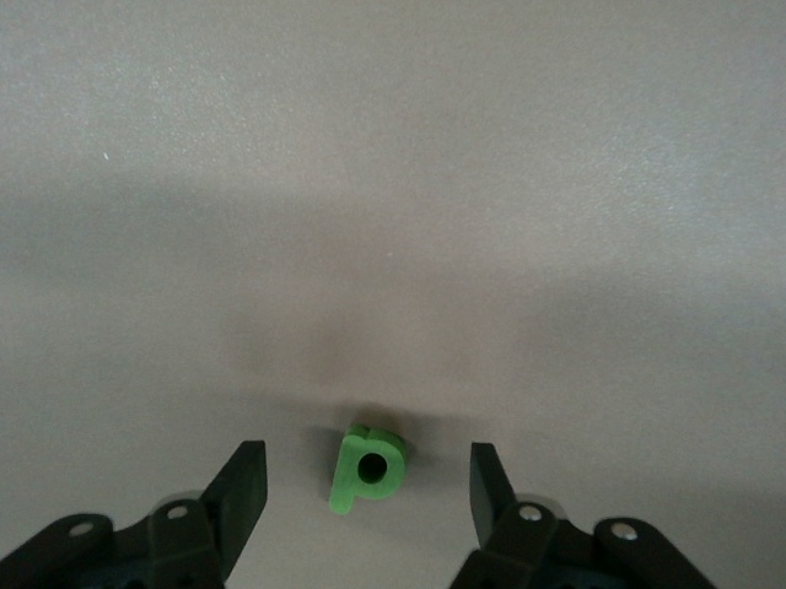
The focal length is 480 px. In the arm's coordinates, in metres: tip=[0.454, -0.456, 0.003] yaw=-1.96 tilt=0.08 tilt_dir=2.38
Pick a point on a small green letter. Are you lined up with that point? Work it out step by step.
Small green letter: at (372, 454)
Where the gripper would land: (368, 472)
Error right in the picture ≈ 0.001 m
Error up in the picture ≈ 0.004 m
Picture right, in the arm's axes = (cos(yaw), sin(yaw)) = (cos(-1.96), sin(-1.96)) = (-0.379, -0.925)
Picture up, in the arm's axes = (-sin(yaw), cos(yaw)) = (0.925, -0.379)
Move = error right × picture right + error up × picture up = 0.001 × (-0.379, -0.925) + 0.004 × (0.925, -0.379) = (0.003, -0.002) m
Goal = tip + move = (0.454, -0.456) + (0.003, -0.002) = (0.457, -0.458) m
Distance to move = √(0.003² + (-0.002)²) = 0.004 m
Lined up (within 0.02 m)? 0.004 < 0.02, so yes
